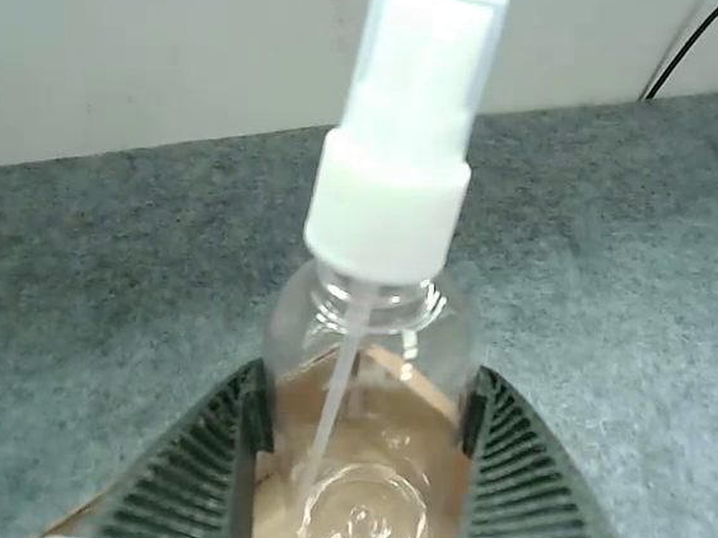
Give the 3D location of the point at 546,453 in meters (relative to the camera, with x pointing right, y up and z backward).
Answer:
(0.032, -0.032, -0.099)

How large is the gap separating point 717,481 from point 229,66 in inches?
9.72

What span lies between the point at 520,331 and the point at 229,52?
0.562ft

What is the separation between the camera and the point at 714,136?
317mm

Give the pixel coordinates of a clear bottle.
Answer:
(369, 347)

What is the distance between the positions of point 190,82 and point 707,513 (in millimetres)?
256

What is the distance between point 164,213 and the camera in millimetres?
242

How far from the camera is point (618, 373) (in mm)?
209

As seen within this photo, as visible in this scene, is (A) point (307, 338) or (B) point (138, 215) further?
(B) point (138, 215)

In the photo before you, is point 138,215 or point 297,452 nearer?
point 297,452

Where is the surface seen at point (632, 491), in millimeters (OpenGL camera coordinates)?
(86, -70, -181)

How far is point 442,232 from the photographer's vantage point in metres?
0.094

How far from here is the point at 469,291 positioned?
22.8 cm

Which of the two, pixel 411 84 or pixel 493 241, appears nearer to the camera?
pixel 411 84

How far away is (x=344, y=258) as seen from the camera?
0.097m

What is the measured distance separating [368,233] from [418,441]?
4.9cm

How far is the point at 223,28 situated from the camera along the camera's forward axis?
0.245 m

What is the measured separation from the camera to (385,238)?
0.093 m
